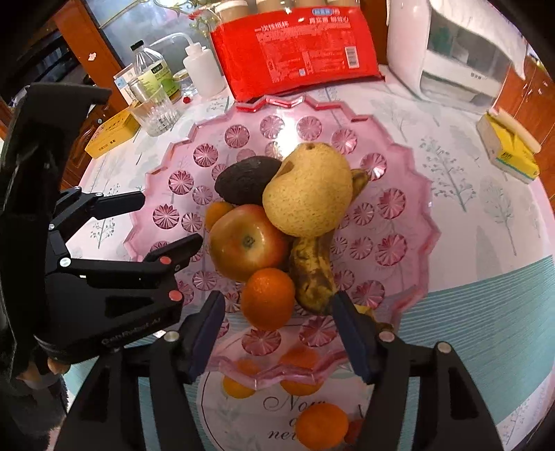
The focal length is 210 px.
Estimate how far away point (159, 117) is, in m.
0.31
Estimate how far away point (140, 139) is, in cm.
35.6
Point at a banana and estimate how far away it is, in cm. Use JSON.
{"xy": [312, 267], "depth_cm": 15.6}
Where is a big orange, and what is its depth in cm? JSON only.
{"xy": [268, 298], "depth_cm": 13.5}
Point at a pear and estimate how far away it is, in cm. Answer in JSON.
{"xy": [307, 189], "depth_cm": 13.1}
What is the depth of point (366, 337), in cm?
7.8
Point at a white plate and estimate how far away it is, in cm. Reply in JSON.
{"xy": [239, 416], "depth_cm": 15.5}
